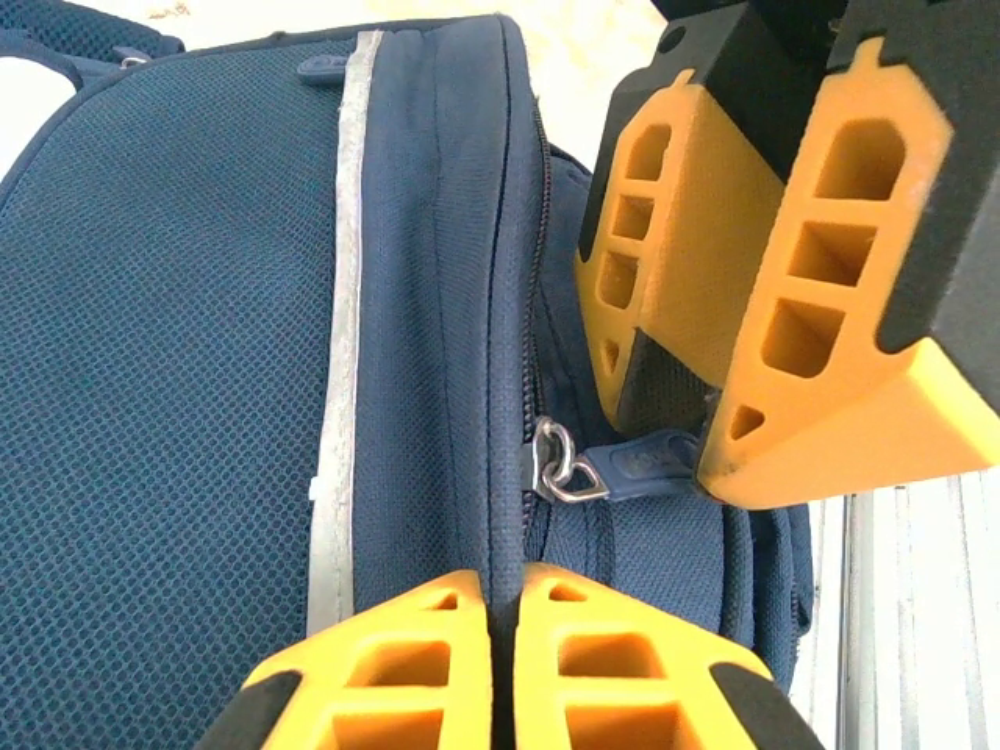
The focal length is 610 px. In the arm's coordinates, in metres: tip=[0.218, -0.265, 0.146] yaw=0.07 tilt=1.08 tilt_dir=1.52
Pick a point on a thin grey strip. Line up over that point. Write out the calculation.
Thin grey strip: pixel (332, 491)
Spot straight below the gripper: (498, 593)
Offset right in the picture ≈ -0.029 m
Offset up in the picture ≈ 0.022 m
Picture right, in the arm's axes = (cos(yaw), sin(yaw)) = (cos(0.07), sin(0.07)) = (0.998, 0.070)
Picture up, in the arm's axes = (-sin(yaw), cos(yaw)) = (-0.070, 0.998)
Move = offset right * picture right + offset up * picture up = -0.029 * (0.998, 0.070) + 0.022 * (-0.070, 0.998) = (-0.030, 0.020) m
New position = tip + move = (0.218, -0.265) + (-0.030, 0.020) = (0.188, -0.245) m
Distance to move = sqrt((-0.030)^2 + 0.020^2) = 0.036 m
Lined up to begin with (within 0.02 m)? 0.036 >= 0.02, so no
